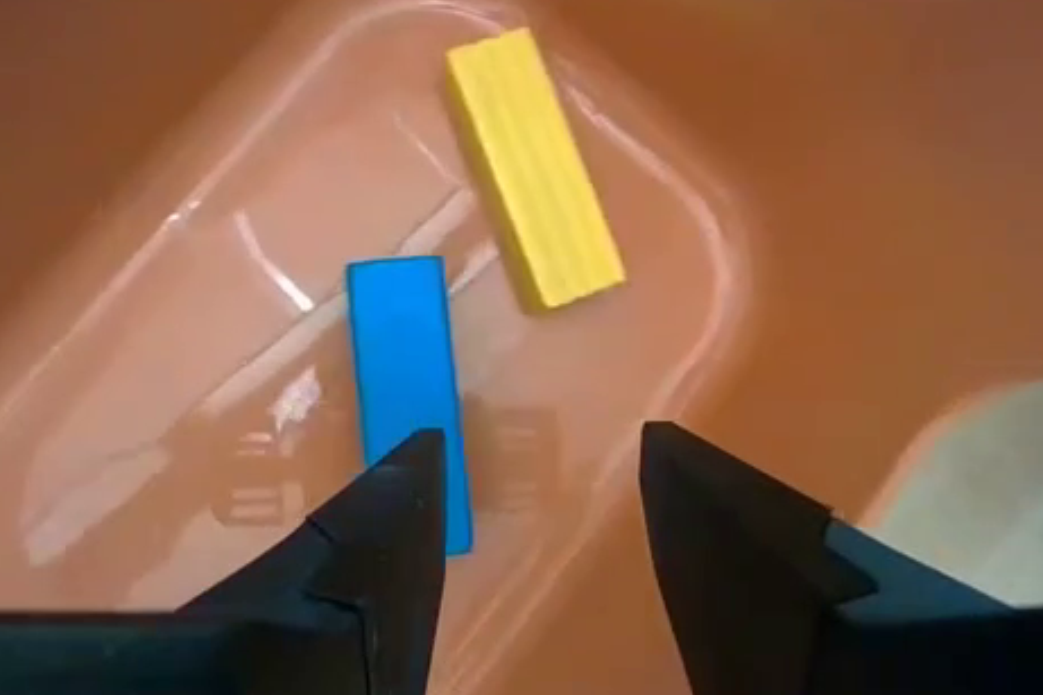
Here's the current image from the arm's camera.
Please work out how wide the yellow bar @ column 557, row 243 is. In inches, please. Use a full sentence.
The real width of the yellow bar @ column 557, row 243 is roughly 1.0 in.
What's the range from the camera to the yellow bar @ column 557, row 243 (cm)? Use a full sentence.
In camera coordinates, the yellow bar @ column 557, row 243 has a depth of 19.1 cm.
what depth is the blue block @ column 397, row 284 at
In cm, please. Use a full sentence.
The blue block @ column 397, row 284 appears at a camera distance of 18.2 cm.
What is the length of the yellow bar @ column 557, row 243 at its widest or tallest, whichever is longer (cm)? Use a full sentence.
The true length of the yellow bar @ column 557, row 243, not its pixel size, is 7.1 cm.
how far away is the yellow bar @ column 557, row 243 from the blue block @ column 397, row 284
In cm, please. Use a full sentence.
The blue block @ column 397, row 284 and the yellow bar @ column 557, row 243 sit about 4.3 cm from each other.
